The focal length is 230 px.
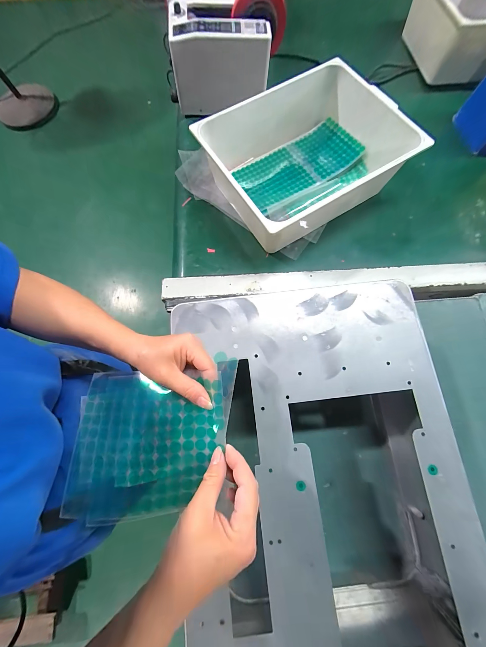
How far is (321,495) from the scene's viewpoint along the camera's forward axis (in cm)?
39.8

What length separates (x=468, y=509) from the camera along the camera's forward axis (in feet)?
0.878

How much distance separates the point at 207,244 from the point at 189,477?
0.427m

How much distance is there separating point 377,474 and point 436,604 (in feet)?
0.535

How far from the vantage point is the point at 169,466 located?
240 mm

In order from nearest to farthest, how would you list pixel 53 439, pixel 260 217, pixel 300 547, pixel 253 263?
pixel 53 439 → pixel 300 547 → pixel 260 217 → pixel 253 263

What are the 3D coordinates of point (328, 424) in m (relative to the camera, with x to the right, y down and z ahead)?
(0.153, 0.181, 0.421)

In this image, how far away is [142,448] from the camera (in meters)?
0.237

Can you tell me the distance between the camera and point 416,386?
0.307m

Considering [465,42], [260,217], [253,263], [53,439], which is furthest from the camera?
[465,42]

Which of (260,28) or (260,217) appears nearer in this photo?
(260,217)

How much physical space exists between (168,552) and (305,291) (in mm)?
310

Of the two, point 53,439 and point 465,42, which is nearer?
point 53,439

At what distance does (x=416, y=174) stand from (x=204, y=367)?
69.1 cm

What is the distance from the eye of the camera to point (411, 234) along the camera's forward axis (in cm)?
50.8

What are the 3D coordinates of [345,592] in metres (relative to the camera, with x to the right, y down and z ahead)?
(0.151, 0.398, 0.346)

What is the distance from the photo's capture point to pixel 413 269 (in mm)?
480

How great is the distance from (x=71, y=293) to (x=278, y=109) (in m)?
0.556

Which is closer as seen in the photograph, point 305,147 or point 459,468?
point 459,468

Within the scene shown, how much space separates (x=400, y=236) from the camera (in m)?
0.508

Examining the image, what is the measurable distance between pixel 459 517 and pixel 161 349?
1.267ft

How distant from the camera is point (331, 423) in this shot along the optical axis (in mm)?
421

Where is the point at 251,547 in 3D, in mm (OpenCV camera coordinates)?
(7, 169, 177)
